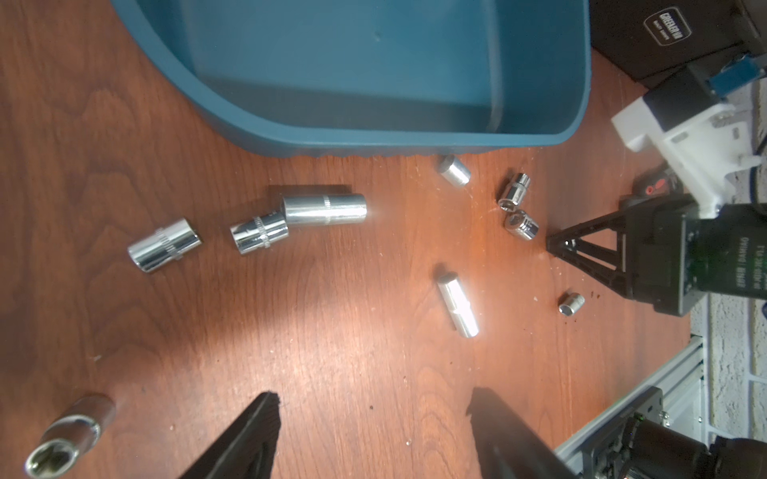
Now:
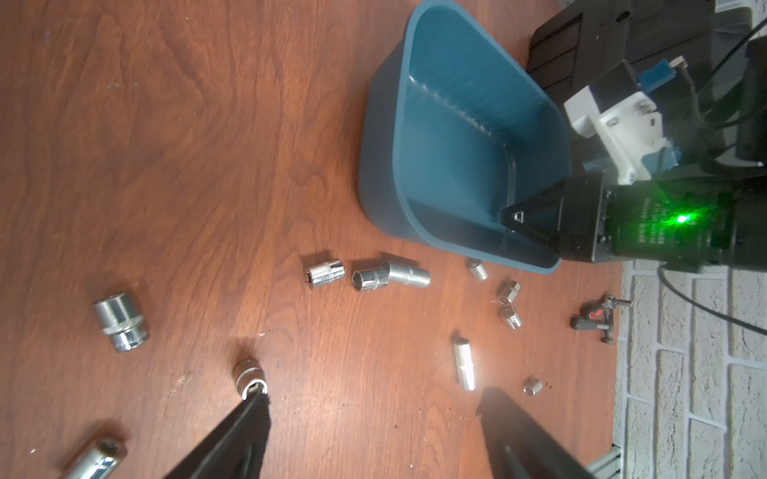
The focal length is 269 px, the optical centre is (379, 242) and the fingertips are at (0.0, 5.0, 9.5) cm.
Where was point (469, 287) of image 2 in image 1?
[449, 200]
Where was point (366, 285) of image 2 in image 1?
[248, 242]
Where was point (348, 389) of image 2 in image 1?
[279, 385]
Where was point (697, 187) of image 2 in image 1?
out of view
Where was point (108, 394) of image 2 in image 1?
out of view
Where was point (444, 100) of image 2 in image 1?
out of view
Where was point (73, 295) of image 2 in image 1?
out of view
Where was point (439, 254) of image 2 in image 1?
[385, 163]
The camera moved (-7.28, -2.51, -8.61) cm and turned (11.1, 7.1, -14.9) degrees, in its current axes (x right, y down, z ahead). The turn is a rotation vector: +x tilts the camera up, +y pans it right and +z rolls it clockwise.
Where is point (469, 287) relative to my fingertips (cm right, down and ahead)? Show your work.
Same point in image 1: (449, 200)
Lens distortion: small
Without the rotation = (449, 200) rotated by (-11.1, -7.1, 14.9) degrees = (416, 267)
Shift in x = 416 - 469 = -53 px
Pixels from centre = 416 - 379 = 37 px
Depth = (focal length · move right - pixels from centre · move ahead) / shift = (269 · (-7.28) - 37 · (-8.61)) / (-53) = (-1958.32 - (-318.57)) / (-53) = -1639.75 / (-53) = 30.9 cm
Right of the camera ≈ 10.5 cm
Down from the camera ≈ 4.8 cm
From the fingertips = (right, down, depth) - fingertips = (10.5, 4.8, 30.9) - (0.0, 5.0, 9.5) = (10.5, -0.2, 21.4) cm
If I closed now, would that point be between the fingertips? no
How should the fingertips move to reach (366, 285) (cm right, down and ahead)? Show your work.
Same point in image 1: (248, 242)
Lens distortion: small
Without the rotation = (248, 242) rotated by (-11.1, -7.1, 14.9) degrees = (201, 255)
Shift in x = 201 - 366 = -165 px
Pixels from centre = 201 - 379 = -178 px
Depth = (focal length · move right - pixels from centre · move ahead) / shift = (269 · (-7.28) - (-178) · (-8.61)) / (-165) = (-1958.32 - 1532.58) / (-165) = -3490.9 / (-165) = 21.2 cm
Right of the camera ≈ -1.0 cm
Down from the camera ≈ 3.1 cm
From the fingertips = (right, down, depth) - fingertips = (-1.0, 3.1, 21.2) - (0.0, 5.0, 9.5) = (-1.0, -1.9, 11.7) cm
If I closed now, would that point be between the fingertips? no
